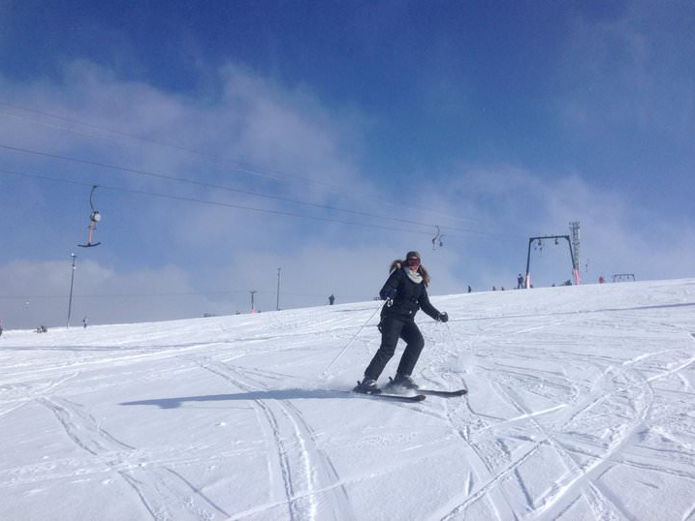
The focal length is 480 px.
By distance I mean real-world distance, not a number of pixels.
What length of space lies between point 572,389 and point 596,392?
0.25 metres

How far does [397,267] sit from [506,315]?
9.62m

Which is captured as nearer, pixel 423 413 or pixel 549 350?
pixel 423 413

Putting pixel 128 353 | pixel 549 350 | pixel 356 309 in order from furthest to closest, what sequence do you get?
pixel 356 309, pixel 128 353, pixel 549 350

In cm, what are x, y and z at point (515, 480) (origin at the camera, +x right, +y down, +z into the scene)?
(103, 136, 292)

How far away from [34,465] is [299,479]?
2.10 m

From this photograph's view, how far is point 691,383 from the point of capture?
508cm

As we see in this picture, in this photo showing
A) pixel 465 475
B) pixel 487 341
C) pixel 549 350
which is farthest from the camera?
pixel 487 341

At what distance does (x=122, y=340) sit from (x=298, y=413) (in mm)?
11777

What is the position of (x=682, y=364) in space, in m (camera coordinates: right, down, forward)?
(4.29, 1.34, 6.08)

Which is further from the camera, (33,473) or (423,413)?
(423,413)

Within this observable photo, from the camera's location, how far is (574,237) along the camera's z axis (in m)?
59.1

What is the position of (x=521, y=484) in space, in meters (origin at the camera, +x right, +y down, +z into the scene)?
(1.05, 1.35, 2.86)

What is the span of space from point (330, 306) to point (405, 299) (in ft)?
58.8

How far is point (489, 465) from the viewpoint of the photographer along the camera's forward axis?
10.4ft

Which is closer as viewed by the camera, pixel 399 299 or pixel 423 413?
pixel 423 413

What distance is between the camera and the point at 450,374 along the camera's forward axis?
6426mm

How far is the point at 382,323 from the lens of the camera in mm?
5601

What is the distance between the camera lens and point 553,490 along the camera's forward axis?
276cm

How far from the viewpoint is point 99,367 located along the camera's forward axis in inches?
368

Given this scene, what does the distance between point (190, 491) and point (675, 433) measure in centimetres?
349

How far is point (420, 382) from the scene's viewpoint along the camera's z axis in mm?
6070

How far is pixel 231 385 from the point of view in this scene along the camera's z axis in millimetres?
6458
